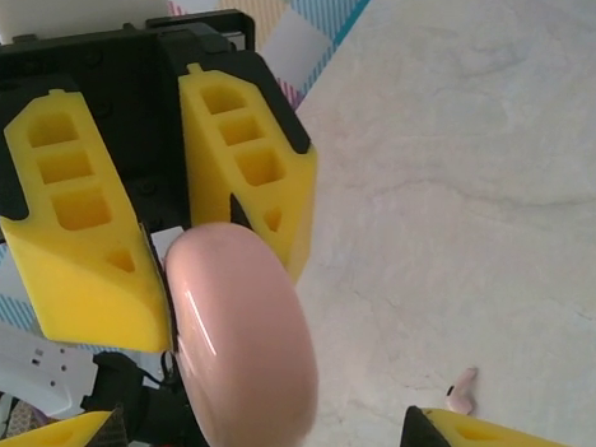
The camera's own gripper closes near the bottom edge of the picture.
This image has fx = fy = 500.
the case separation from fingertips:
22 millimetres.
